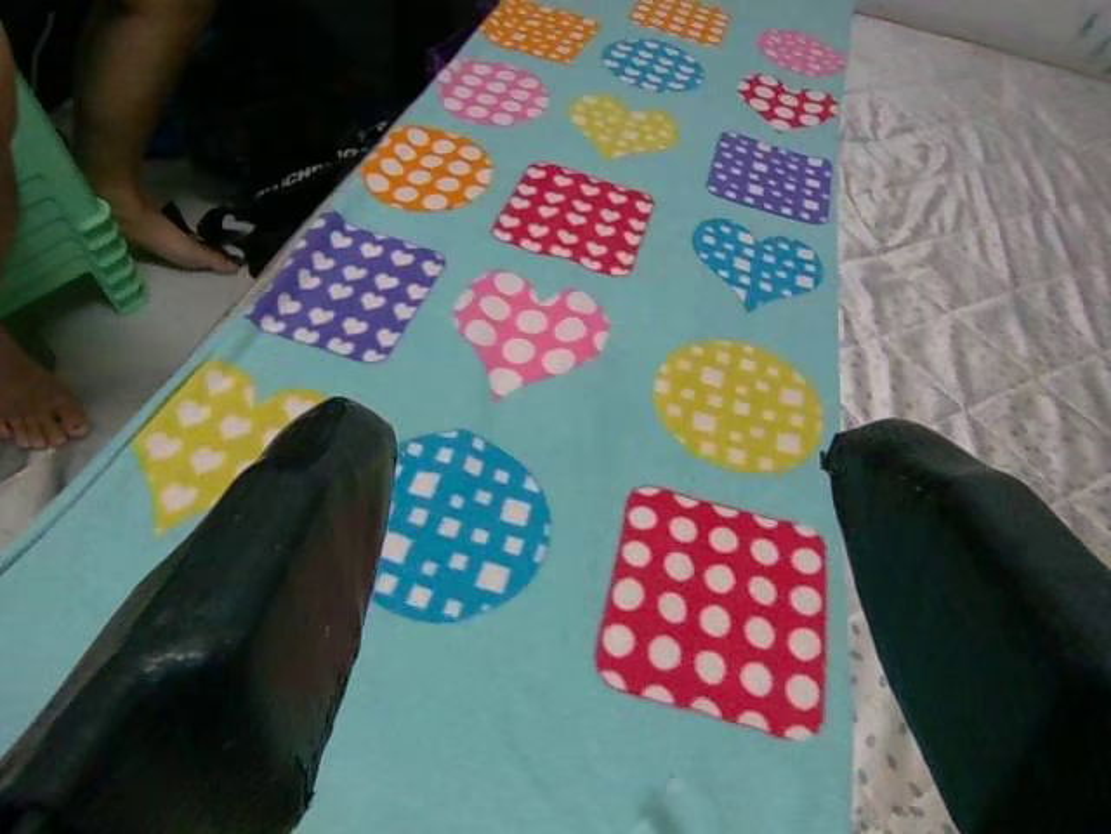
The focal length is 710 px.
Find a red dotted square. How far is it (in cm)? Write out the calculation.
Location: (712, 629)
Edges: (612, 584), (826, 639)
Size in the image = √((826 − 612)² + (639 − 584)²) = 221 px
Real size ≈ 13.4 cm
Depth = focal length × real size / size in the image = 710 × 13.4 / 221 = 43.0 cm
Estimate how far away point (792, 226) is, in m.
0.715
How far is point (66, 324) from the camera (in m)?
0.995
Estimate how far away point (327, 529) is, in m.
0.071
